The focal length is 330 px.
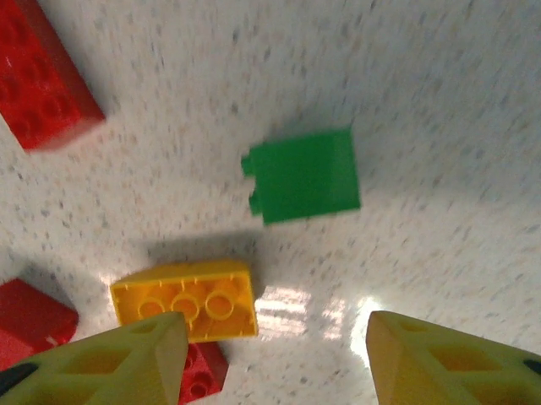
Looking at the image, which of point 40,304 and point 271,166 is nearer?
point 271,166

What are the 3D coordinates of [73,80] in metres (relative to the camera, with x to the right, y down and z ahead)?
(-0.088, -0.056, 0.145)

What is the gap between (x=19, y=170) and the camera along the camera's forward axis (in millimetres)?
164

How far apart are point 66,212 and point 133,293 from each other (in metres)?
0.056

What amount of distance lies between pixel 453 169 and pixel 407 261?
49 millimetres

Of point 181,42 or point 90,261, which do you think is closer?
point 181,42

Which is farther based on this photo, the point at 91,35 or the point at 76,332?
the point at 76,332

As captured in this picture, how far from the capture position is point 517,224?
15.4cm

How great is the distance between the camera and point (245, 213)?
0.161 meters

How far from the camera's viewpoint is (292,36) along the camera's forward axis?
0.476 ft

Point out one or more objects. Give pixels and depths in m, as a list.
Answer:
- small green plastic studded brick (303, 175): 0.125 m
- yellow plastic brick (184, 299): 0.153 m
- red plastic brick (42, 76): 0.135 m

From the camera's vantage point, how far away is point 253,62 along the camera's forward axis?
0.148 m

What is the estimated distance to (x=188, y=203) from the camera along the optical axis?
162 millimetres

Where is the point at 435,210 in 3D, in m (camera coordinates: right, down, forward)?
(0.077, 0.002, 0.156)

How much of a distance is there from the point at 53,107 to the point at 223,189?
0.261 ft

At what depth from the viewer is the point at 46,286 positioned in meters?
0.175

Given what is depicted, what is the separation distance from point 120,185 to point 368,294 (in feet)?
0.440

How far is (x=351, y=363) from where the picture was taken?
6.80 inches
